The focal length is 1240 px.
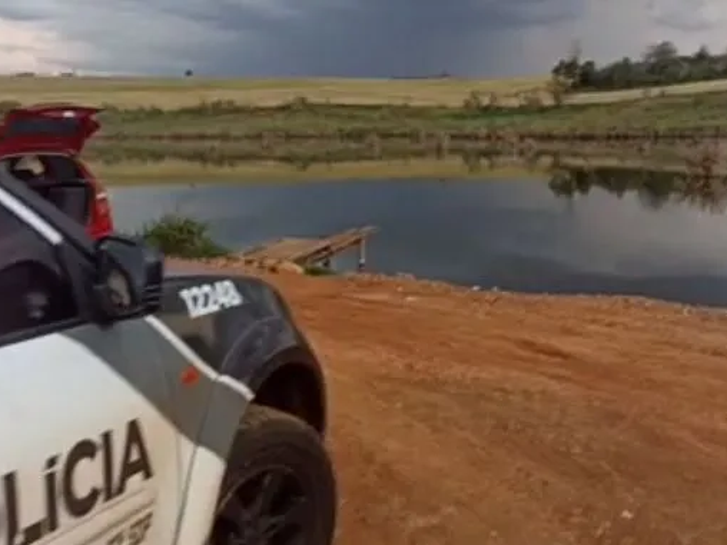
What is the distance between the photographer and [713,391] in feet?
23.4

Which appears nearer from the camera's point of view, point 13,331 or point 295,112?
point 13,331

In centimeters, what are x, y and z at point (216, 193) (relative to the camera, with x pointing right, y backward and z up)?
(-429, -3612, 230)

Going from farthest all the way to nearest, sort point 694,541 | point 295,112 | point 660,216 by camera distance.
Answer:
point 295,112 → point 660,216 → point 694,541

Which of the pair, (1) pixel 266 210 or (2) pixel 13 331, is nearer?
(2) pixel 13 331

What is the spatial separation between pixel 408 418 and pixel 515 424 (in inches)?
20.6

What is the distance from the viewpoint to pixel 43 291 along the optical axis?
2.61 meters

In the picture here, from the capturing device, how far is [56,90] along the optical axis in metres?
76.1

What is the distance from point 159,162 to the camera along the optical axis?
168ft

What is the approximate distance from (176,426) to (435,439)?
304cm

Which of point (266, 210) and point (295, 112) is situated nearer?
point (266, 210)

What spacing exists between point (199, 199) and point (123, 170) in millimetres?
11100

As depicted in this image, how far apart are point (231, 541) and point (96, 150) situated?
57.1 meters

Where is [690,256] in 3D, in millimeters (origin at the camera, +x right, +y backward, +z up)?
(5852, -22540, 282)

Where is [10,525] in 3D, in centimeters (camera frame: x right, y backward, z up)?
(-65, -224, -46)

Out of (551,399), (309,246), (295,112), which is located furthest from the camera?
(295,112)

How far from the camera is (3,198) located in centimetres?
260

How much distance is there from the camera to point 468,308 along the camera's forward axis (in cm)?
1055

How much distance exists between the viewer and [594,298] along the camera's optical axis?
13044 mm

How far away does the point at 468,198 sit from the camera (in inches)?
1394

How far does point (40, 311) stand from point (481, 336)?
6.28 meters

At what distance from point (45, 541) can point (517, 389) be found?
4703 mm

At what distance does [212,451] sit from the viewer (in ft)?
10.0
